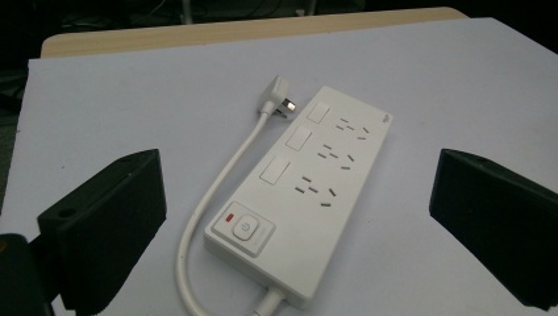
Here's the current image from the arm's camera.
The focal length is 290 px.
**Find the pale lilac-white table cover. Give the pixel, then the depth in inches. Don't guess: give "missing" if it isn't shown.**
[133, 99], 12.1in

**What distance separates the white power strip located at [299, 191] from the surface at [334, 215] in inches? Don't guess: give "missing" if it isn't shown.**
1.3in

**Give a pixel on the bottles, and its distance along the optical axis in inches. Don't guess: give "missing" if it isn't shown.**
missing

